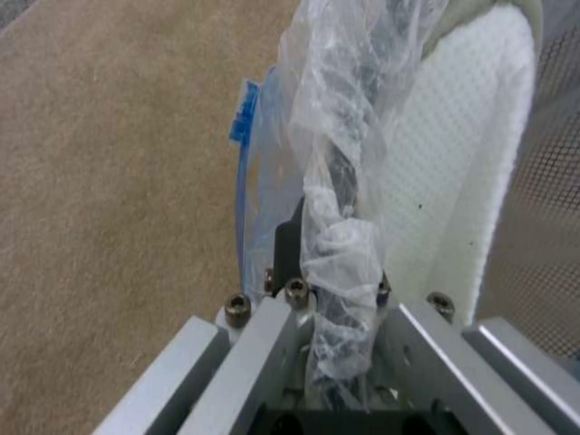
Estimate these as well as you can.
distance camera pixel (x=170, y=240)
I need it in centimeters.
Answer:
Somewhere near 38.3 centimeters.
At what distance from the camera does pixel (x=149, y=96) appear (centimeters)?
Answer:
About 45.3 centimeters.
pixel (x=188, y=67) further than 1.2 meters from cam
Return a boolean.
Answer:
false
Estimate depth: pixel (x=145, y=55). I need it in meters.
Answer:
It's about 0.479 meters away.
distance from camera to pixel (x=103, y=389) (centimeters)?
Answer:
31.5 centimeters, roughly.
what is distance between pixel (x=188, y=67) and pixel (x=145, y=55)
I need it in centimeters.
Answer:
approx 6.9 centimeters
